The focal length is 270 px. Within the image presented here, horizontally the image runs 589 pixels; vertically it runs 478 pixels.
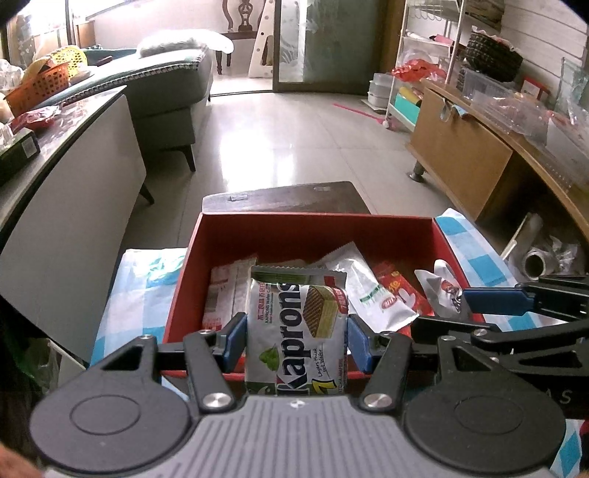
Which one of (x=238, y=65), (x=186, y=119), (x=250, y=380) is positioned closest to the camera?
(x=250, y=380)

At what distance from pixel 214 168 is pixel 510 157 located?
945 millimetres

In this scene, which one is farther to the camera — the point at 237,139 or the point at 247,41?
the point at 247,41

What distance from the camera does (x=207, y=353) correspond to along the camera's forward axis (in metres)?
0.086

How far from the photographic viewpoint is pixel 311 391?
0.429ft

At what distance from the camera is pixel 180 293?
0.224 meters

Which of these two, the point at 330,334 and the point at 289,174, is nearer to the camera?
the point at 330,334

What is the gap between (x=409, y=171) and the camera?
1010mm

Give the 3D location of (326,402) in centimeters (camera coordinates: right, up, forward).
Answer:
(0.7, -3.6, 6.0)

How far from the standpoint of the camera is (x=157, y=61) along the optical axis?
2.048 feet

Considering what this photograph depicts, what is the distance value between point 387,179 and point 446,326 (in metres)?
0.927

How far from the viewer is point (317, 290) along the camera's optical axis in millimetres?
152

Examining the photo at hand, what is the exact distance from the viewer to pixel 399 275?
29.0 centimetres

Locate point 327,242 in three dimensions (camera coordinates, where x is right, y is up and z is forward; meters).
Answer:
(0.037, 0.015, 0.325)

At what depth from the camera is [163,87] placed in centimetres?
62.5

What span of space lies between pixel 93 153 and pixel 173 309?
446 millimetres

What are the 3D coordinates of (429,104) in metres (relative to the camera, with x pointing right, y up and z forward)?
(0.429, 0.489, 0.714)

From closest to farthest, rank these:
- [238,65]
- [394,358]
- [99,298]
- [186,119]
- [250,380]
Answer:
[394,358]
[250,380]
[99,298]
[186,119]
[238,65]

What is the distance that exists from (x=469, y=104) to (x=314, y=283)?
748 millimetres

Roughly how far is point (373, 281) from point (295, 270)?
12.8 cm

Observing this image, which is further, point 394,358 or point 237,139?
point 237,139

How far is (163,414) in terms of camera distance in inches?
1.96

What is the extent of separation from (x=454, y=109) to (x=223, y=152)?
2.822 ft
